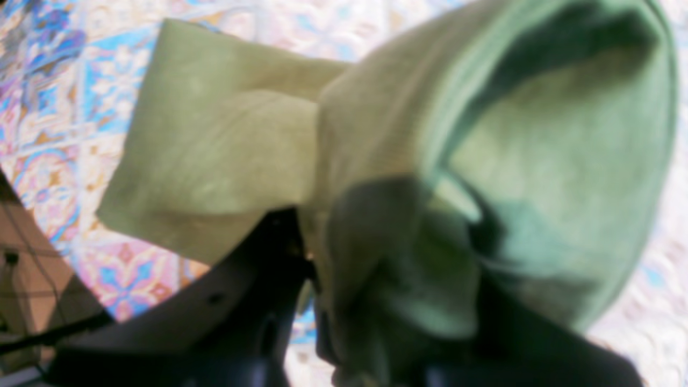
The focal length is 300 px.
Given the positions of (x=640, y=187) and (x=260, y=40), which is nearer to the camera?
(x=640, y=187)

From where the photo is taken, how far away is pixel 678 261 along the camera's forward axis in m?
0.175

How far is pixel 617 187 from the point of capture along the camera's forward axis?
0.530ft

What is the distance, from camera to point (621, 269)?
0.544ft

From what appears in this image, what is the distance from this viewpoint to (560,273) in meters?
0.164

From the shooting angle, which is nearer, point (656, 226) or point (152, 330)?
point (152, 330)

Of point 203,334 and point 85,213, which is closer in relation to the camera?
point 203,334

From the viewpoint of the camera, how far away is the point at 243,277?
0.213 feet

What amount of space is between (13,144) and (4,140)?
1.4cm

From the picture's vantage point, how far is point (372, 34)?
0.216 metres

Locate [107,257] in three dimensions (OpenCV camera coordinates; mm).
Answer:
(-198, 53, 245)

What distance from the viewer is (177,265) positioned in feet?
0.767

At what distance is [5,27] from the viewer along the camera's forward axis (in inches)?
10.90

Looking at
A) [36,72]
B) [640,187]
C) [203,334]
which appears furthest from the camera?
[36,72]

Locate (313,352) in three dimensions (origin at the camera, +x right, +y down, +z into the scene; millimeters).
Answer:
(-22, 113, 210)

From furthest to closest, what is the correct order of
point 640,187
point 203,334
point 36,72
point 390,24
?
point 36,72
point 390,24
point 640,187
point 203,334

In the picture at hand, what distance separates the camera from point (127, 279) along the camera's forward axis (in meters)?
0.241

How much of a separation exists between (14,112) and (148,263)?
7.94 inches

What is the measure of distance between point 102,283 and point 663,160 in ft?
1.320

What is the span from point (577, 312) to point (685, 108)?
129mm

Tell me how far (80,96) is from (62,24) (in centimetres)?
7.4

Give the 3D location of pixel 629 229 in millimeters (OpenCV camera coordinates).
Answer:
(161, 20, 164)
